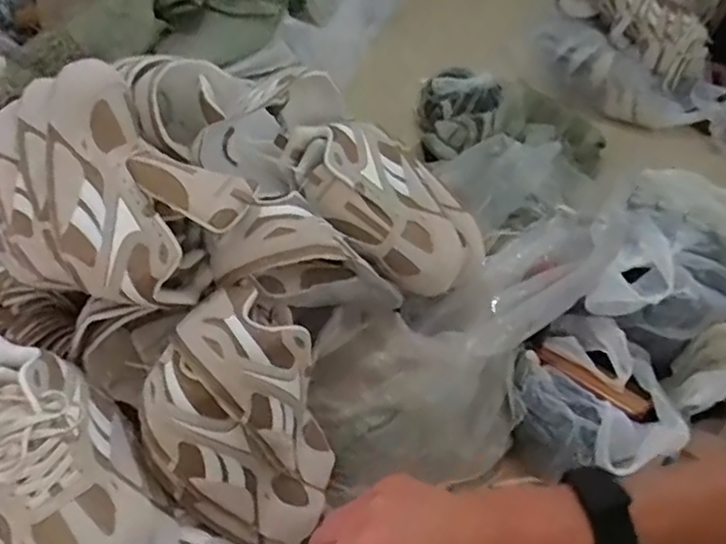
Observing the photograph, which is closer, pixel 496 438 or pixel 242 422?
pixel 242 422

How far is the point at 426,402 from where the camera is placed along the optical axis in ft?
2.342

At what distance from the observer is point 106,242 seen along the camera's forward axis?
22.57 inches

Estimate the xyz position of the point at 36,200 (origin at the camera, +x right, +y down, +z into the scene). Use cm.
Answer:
(-32.5, -7.1, 58.7)

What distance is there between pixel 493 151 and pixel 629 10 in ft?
2.220

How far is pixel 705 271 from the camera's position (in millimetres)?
840

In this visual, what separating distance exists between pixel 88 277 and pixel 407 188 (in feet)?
1.235

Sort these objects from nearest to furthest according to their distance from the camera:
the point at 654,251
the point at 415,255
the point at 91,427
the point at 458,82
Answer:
the point at 91,427 → the point at 415,255 → the point at 654,251 → the point at 458,82

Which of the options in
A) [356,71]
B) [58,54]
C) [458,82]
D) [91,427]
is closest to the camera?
[91,427]

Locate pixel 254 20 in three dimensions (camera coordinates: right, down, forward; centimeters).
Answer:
(-24.4, -56.7, 133.4)

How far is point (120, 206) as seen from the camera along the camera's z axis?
0.577m

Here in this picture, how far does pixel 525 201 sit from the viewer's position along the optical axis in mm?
995

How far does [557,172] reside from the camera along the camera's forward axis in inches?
37.88

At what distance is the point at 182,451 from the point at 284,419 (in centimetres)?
10.4

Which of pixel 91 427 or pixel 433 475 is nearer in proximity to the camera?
pixel 91 427

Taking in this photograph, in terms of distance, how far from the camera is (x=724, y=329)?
782mm

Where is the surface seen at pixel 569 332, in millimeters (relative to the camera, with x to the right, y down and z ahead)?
(290, 85, 831)

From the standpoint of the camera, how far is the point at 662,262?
808 mm

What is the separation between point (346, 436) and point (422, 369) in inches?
4.93

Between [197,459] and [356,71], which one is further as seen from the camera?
[356,71]

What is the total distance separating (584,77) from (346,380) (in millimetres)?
1055

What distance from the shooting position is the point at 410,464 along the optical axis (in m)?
0.719

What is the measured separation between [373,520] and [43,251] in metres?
0.450
